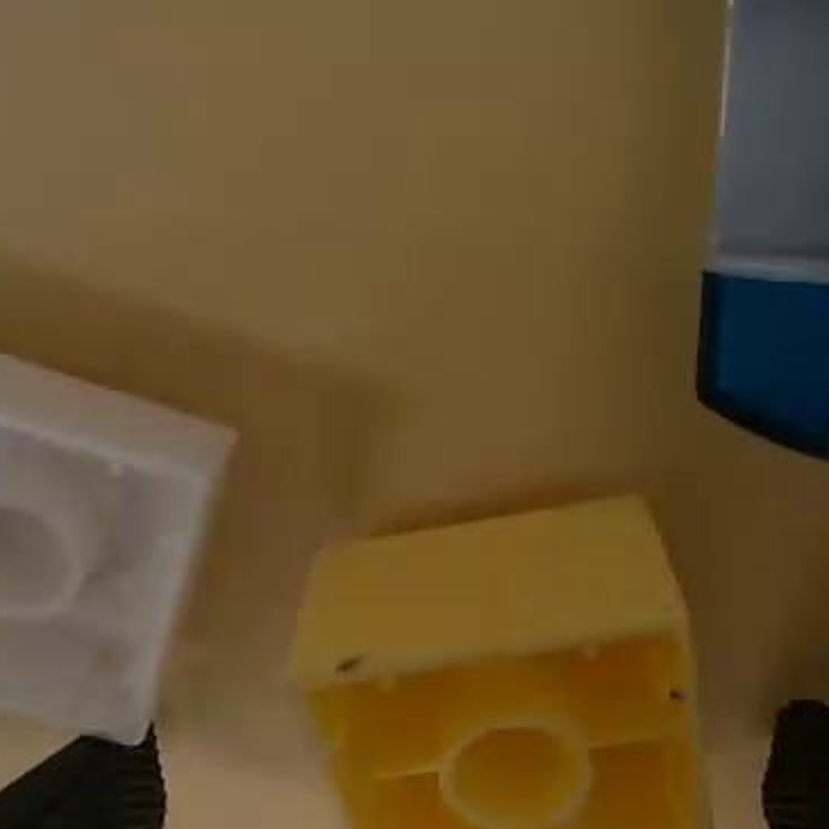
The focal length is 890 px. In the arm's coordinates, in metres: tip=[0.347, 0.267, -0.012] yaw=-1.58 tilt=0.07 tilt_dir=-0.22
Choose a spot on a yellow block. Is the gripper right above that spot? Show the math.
Yellow block: at (496, 677)
Where the gripper would land: (466, 757)
Error right in the picture ≈ 0.002 m
Error up in the picture ≈ 0.021 m
Picture right, in the arm's axes = (cos(yaw), sin(yaw)) = (cos(-1.58), sin(-1.58)) = (-0.009, -1.000)
Picture up, in the arm's axes = (-sin(yaw), cos(yaw)) = (1.000, -0.009)
Move = error right · picture right + error up · picture up = 0.002 · (-0.009, -1.000) + 0.021 · (1.000, -0.009) = (0.021, -0.002) m
New position = tip + move = (0.347, 0.267) + (0.021, -0.002) = (0.368, 0.265) m
Length of the move = √(0.021² + (-0.002)²) = 0.021 m
Lined up (within 0.02 m)? 0.021 ≥ 0.02, so no
